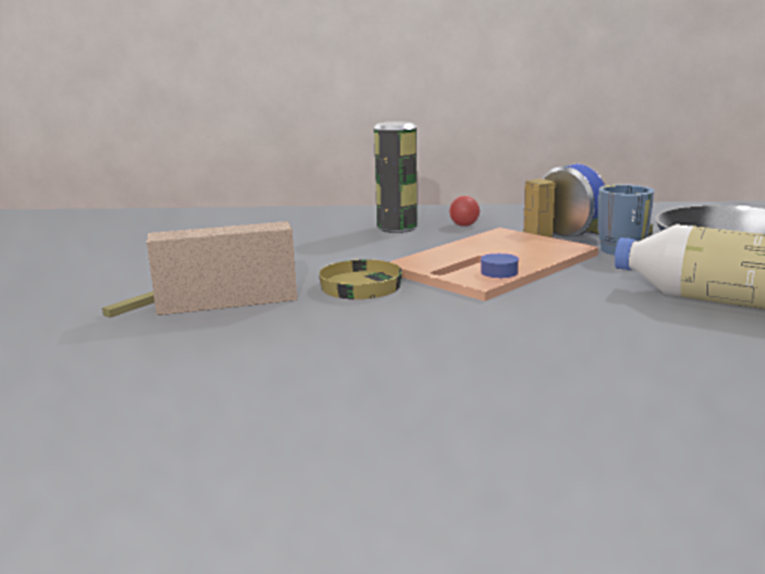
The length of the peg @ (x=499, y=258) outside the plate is 15 mm.
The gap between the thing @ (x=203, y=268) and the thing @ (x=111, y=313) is 8 mm.
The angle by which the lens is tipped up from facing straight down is 71 degrees.
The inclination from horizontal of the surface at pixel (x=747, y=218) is 54 degrees.
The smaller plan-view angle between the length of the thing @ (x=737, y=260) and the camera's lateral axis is 32 degrees.
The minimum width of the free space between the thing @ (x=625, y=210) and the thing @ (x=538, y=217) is 59 mm.
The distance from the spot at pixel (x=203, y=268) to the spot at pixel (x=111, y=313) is 94 mm.
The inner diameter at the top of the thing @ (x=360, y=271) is 80 mm.
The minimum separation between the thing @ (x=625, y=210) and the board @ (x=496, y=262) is 11 mm.
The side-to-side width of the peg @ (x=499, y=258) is 37 mm.
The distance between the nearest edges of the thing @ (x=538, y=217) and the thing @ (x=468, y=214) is 68 mm.
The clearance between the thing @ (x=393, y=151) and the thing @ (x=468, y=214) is 41 mm.
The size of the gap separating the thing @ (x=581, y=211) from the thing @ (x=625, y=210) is 13 mm.
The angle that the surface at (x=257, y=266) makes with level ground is 90 degrees.
